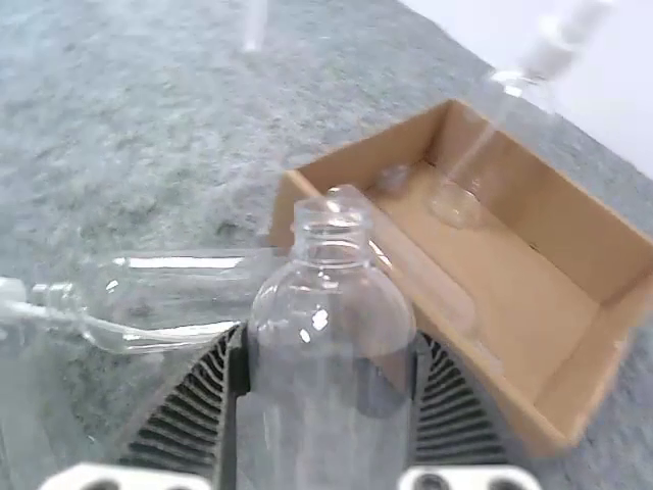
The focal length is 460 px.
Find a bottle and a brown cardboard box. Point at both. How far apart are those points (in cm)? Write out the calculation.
Bottle: pixel (332, 331), depth ≈ 11.2 cm
Brown cardboard box: pixel (556, 273), depth ≈ 28.9 cm
Gap across the image ≈ 13.9 cm
Depth gap = 28.9 - 11.2 = 17.7 cm
Total distance = √(gap across the image² + depth gap²) = √(13.9² + 17.7²) = 22.5 cm
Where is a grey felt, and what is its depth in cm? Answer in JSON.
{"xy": [150, 137], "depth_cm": 28.9}
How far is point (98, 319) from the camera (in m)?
0.204
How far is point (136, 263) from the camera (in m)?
0.227
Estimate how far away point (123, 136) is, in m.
0.282
